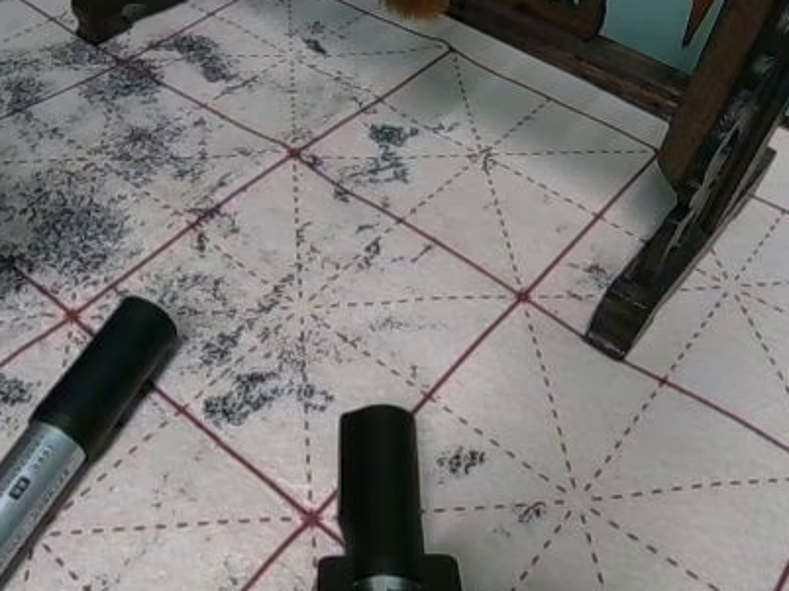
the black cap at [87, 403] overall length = 4.5 centimetres
